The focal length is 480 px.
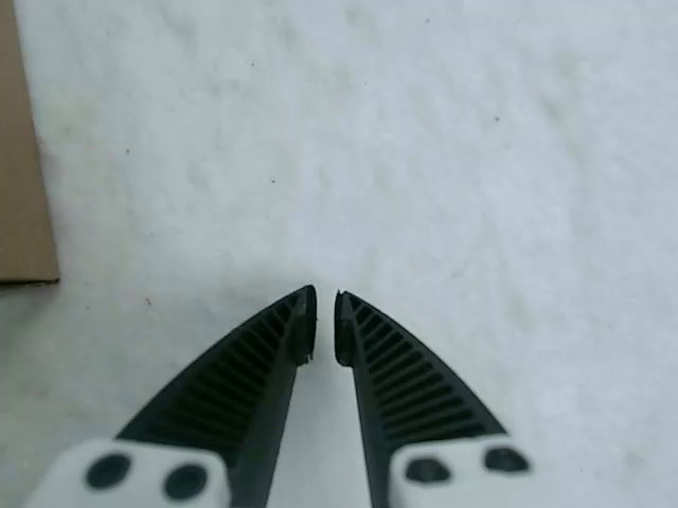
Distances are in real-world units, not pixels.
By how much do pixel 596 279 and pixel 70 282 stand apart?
19.8 centimetres

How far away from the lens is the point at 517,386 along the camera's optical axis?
180mm

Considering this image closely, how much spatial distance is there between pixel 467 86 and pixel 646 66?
0.08 metres

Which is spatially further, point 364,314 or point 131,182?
point 131,182

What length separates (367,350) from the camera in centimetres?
11.1

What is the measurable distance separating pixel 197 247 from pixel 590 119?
164 millimetres

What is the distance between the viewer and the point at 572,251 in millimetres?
189

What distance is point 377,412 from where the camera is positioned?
0.312ft

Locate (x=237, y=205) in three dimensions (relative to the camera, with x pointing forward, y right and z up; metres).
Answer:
(0.180, -0.040, 0.018)

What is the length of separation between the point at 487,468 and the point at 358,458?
100 millimetres

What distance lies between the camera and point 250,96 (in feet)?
0.61

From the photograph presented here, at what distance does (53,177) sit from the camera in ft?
0.58

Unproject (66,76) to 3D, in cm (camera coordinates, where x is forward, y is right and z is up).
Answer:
(18.0, -10.5, 6.7)

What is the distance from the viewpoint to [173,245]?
0.18 meters

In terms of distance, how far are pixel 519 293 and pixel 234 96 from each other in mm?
133

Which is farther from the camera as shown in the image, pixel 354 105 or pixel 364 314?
pixel 354 105

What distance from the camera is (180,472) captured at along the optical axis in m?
0.07

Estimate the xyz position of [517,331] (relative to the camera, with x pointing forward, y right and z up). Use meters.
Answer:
(0.183, 0.066, -0.030)

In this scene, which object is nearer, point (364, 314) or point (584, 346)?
point (364, 314)

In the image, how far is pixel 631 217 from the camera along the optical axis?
192 mm

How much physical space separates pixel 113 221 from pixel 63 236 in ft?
0.06
